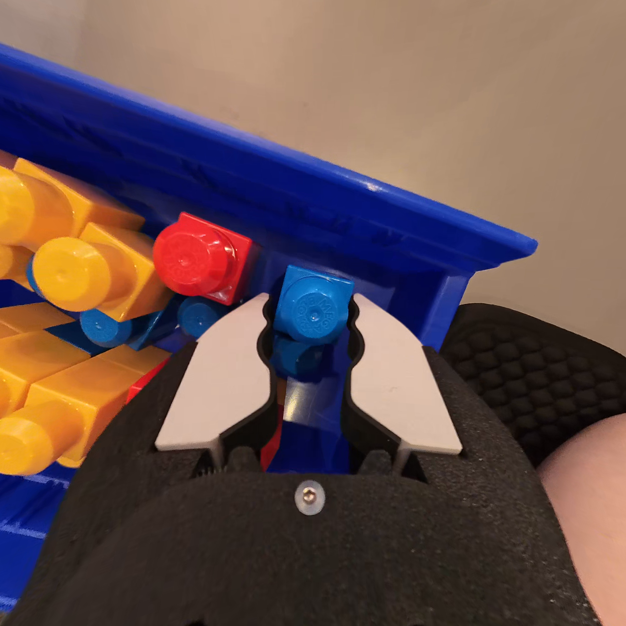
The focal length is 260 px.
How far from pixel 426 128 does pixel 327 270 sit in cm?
11.6

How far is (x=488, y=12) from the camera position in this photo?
0.167 meters

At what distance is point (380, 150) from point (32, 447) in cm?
24.1

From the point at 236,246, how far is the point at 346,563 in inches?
4.21

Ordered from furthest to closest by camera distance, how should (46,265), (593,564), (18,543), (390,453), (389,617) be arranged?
(593,564) → (18,543) → (46,265) → (390,453) → (389,617)

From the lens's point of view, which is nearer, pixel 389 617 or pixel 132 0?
pixel 389 617

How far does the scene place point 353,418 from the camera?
2.81 inches

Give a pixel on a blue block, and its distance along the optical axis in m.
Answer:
(314, 306), 0.102 m

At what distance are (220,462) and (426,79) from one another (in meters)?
0.240

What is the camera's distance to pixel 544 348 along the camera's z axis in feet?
0.622

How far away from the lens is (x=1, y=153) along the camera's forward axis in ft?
0.390

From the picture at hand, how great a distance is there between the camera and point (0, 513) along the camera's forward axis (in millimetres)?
139

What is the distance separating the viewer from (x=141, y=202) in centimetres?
17.5

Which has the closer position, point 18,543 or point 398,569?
point 398,569

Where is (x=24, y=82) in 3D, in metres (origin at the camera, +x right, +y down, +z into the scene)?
(-0.094, -0.075, 0.086)

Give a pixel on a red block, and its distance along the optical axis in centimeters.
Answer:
[199,257], 9.4 centimeters

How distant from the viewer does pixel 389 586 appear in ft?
0.130

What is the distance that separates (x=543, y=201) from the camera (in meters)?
0.189

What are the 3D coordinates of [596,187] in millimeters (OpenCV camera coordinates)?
(204, -90, 188)

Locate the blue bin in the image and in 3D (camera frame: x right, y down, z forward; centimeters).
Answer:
(305, 190), at (-0.3, -4.8, 10.3)
